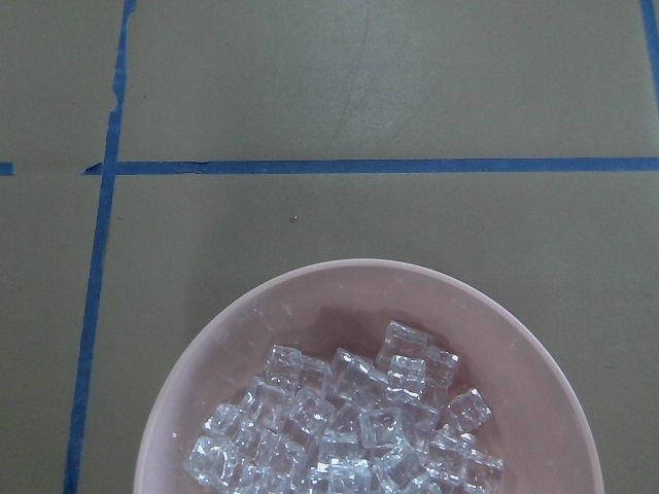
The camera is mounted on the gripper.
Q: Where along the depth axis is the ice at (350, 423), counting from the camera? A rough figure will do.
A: Relative to the camera, the ice at (350, 423) sits at a depth of 26 cm.
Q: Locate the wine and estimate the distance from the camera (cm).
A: I don't see the wine anywhere in the frame.
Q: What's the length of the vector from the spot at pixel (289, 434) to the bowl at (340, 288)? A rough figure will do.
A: Straight-line distance, the spot at pixel (289, 434) to the bowl at (340, 288): 9 cm.
